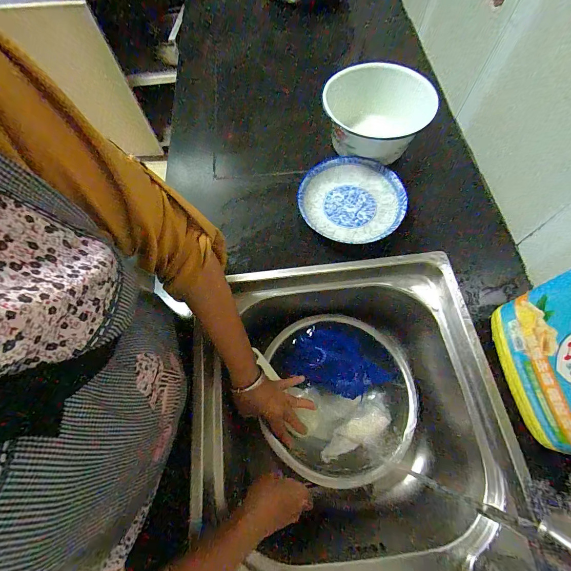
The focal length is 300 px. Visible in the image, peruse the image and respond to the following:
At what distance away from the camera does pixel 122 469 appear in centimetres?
26.0

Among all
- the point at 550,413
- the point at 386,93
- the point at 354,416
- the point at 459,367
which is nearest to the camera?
the point at 550,413

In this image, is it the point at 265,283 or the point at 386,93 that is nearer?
the point at 265,283

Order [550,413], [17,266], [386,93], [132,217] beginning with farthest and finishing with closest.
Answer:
1. [386,93]
2. [550,413]
3. [132,217]
4. [17,266]

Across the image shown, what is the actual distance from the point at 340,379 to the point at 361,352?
60mm

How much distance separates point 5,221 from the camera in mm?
141

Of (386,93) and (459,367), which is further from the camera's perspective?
(386,93)

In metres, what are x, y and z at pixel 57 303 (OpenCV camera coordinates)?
(-0.106, 0.008, 0.138)

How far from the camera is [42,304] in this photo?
5.17 inches

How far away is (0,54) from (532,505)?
59.6 cm

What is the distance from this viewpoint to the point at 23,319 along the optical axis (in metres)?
0.123

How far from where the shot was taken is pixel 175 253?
1.006 feet

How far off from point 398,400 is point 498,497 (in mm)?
166

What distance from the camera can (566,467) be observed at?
1.069ft

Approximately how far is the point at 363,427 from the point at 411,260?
277mm

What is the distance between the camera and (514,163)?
25.89 inches

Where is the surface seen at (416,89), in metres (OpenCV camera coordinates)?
(0.238, -0.355, 0.534)

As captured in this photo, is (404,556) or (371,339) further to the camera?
(371,339)

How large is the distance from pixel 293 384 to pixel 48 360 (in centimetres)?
38.5

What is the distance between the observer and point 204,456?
1.180 ft

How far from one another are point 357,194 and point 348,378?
1.047ft

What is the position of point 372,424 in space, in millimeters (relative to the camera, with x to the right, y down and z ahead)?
(140, 223, 474)

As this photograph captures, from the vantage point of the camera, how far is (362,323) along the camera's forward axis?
1.752ft
